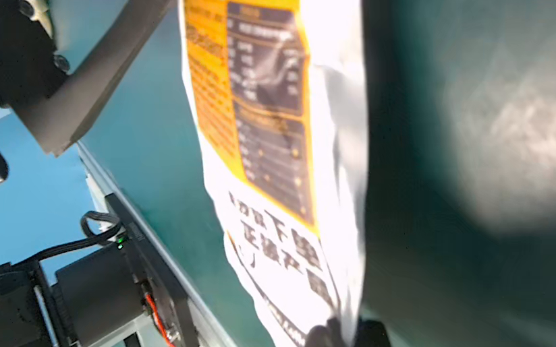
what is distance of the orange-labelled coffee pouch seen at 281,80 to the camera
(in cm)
9.6 centimeters.

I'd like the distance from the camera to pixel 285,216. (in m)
0.110 meters.

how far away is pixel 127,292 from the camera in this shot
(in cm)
41.4 centimeters.

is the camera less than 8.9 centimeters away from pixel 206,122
No.

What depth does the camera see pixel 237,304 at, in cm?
23.4 centimeters.

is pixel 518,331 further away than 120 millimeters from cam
No.

